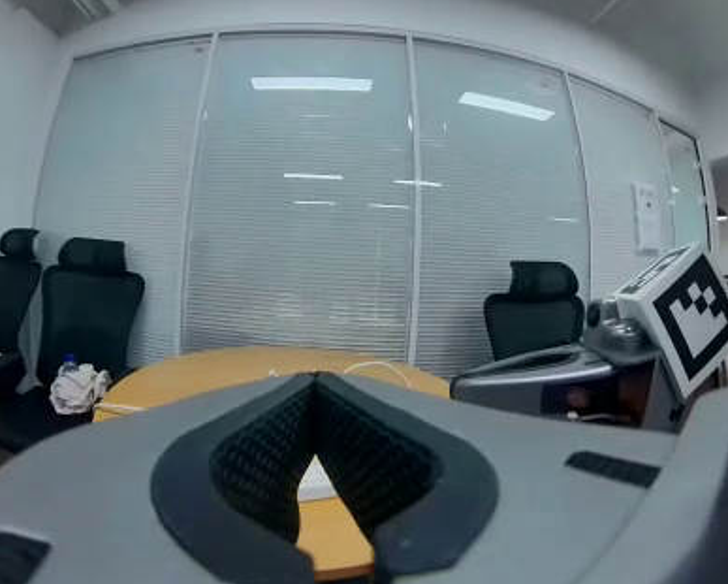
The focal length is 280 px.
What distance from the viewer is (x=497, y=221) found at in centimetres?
133.8

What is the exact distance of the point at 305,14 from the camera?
1061 millimetres

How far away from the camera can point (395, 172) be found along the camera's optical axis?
48.67 inches

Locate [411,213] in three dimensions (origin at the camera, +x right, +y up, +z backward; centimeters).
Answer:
(22.1, 35.0, -126.7)

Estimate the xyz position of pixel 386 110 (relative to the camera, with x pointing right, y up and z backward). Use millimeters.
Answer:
(136, 862, -1197)

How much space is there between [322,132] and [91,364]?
1518 millimetres

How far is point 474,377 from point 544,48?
2.223 metres

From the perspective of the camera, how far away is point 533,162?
1345mm

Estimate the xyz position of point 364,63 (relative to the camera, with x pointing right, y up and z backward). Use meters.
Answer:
(0.042, 1.139, -1.151)

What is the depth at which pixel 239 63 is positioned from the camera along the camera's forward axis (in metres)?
1.052

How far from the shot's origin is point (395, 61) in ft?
3.854

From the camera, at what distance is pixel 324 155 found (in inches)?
46.38

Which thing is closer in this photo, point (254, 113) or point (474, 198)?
point (254, 113)

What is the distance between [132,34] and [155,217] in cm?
122.6

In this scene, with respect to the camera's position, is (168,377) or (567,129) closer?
(168,377)

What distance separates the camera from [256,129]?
3.654 feet

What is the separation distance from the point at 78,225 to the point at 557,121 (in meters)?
2.774

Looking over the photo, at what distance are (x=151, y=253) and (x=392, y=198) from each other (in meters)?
1.180

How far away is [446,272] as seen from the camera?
131.9 centimetres

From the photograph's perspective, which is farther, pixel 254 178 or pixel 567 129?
pixel 567 129

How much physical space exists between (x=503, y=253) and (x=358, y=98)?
1033 mm
